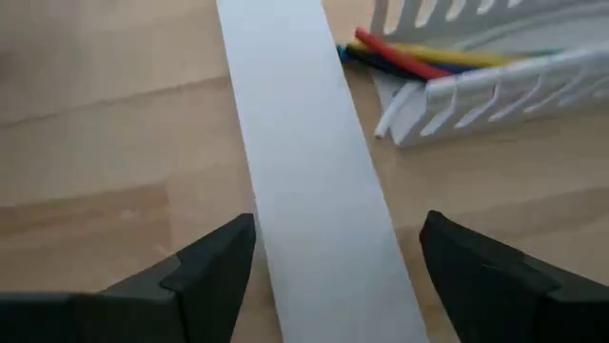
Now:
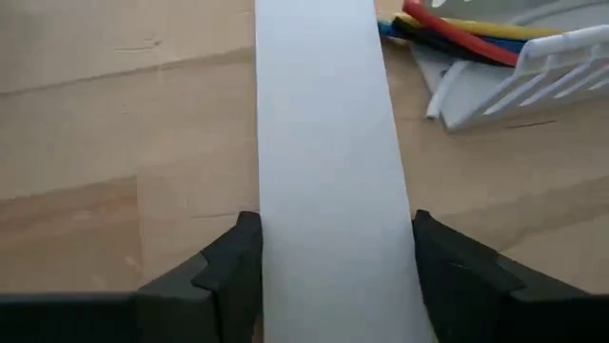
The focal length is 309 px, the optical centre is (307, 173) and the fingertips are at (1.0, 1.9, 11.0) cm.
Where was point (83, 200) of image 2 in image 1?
[123, 201]
